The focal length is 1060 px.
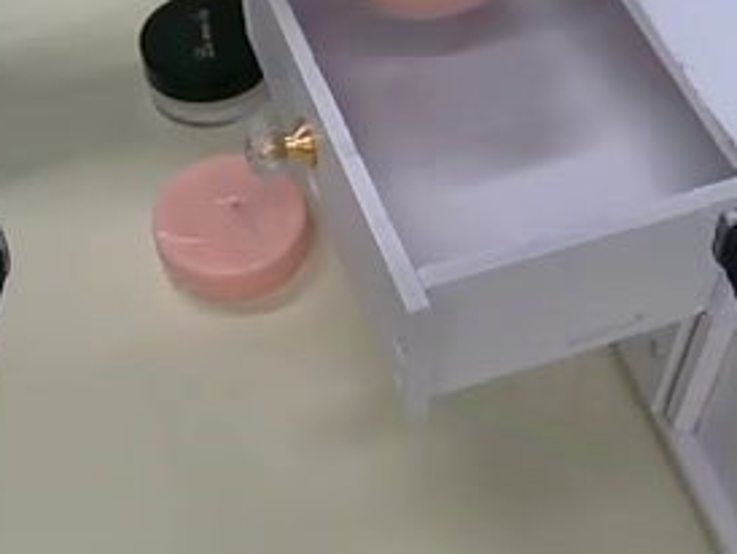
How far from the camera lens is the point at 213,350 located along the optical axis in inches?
13.62

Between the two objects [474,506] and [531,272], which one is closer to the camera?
[531,272]

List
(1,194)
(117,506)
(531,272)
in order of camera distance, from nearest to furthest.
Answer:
(531,272) → (117,506) → (1,194)

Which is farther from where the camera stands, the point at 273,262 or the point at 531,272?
the point at 273,262

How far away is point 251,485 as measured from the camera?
318 millimetres

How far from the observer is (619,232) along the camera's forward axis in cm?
23.0

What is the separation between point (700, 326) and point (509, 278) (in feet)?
0.25

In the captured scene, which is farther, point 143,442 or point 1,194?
point 1,194

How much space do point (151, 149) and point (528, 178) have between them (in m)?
0.17

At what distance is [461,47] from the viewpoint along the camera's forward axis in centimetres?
31.5

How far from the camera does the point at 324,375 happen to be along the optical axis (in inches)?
13.41

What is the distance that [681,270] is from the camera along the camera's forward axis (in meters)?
0.25

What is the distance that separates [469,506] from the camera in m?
0.32

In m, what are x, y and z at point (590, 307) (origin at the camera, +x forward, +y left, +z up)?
(0.251, -0.051, -0.007)

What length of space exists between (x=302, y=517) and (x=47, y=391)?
0.09 m

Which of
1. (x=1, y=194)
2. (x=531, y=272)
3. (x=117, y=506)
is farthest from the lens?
(x=1, y=194)

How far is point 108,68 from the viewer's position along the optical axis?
0.42 meters

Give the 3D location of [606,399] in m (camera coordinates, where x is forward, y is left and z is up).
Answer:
(0.336, -0.072, -0.037)

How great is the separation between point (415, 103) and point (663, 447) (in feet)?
0.42

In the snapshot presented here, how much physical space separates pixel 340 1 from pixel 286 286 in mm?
102

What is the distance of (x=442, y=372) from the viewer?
251 millimetres

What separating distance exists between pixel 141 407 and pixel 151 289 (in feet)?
0.15

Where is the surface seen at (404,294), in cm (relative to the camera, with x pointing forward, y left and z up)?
(22.1, -0.7, -0.3)
